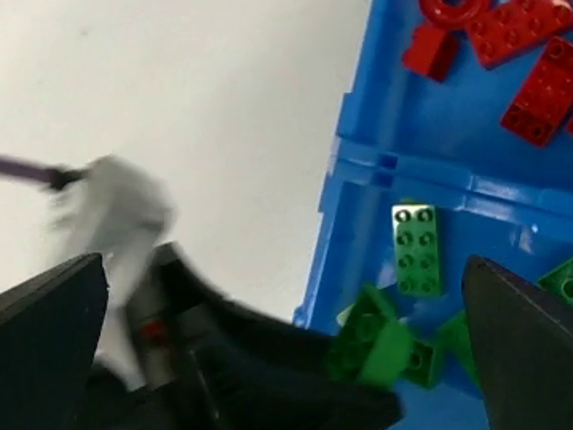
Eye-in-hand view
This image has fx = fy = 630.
whether the bin near x=364, y=147 is farther from the viewer than the surface at x=102, y=120
Reply YES or NO. NO
Work out how far the surface at x=21, y=221 is from the camera's viewpoint. Give it in m. Round it. Just the number. 0.69
Tell me the distance from the camera to the surface at x=540, y=96. Give it in m. Round it. Just the number. 0.38
Which is closest to the camera between the surface at x=93, y=7 and the surface at x=72, y=390? surface at x=72, y=390
What's the range from the camera to the surface at x=53, y=27? Give it in m. Round it. Just the number. 0.66
How far away from the viewer does the surface at x=340, y=170 sit? Give it in m. Round it. Just the number. 0.35
